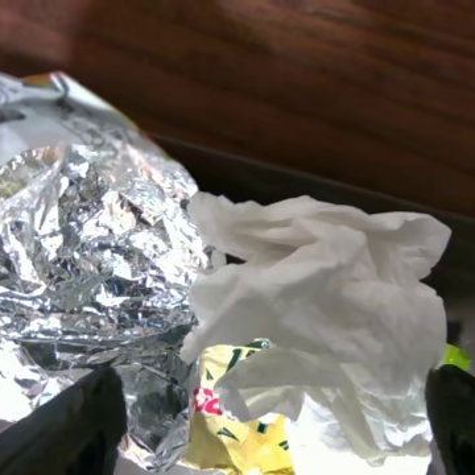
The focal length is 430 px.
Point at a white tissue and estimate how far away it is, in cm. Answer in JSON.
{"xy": [326, 294], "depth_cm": 8.3}
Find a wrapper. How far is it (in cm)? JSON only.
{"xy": [62, 261], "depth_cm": 9.2}
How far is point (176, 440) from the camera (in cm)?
10.5
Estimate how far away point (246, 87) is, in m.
0.109
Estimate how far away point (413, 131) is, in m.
0.110
